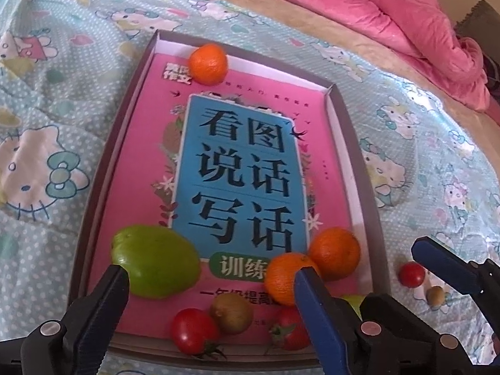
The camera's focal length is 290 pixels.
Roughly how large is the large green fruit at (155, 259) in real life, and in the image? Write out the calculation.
Physical size ≈ 4.2 cm
Edges: (155, 225), (155, 298)
Apparent size = 298 - 225 = 73 px
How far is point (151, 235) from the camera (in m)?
0.157
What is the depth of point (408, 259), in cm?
25.8
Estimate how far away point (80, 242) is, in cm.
15.1
